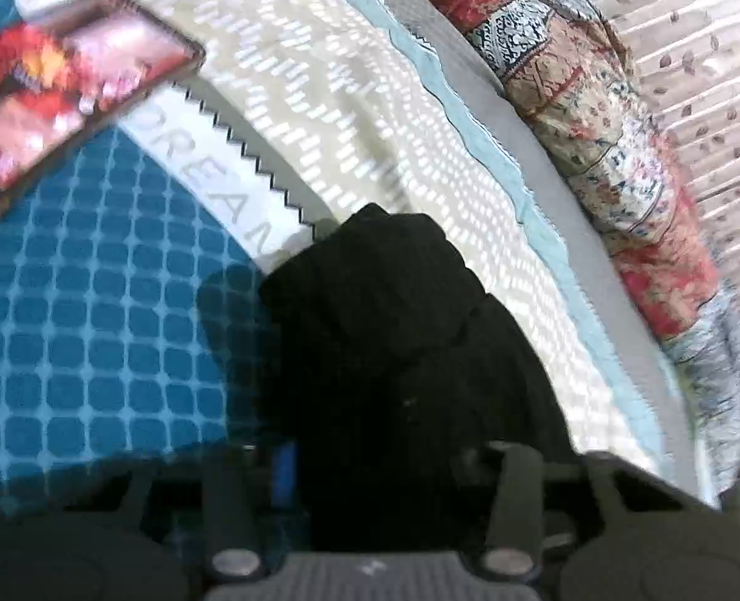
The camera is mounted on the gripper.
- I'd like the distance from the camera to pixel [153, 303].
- 12.6 cm.
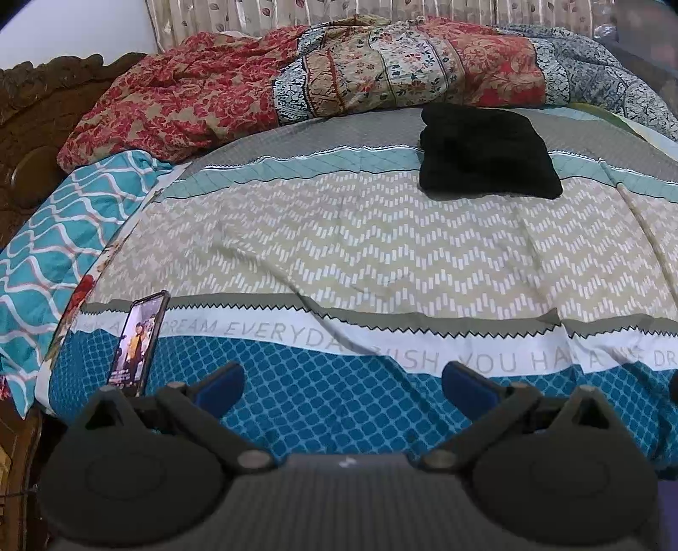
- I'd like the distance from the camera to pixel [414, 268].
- 31.9 cm.
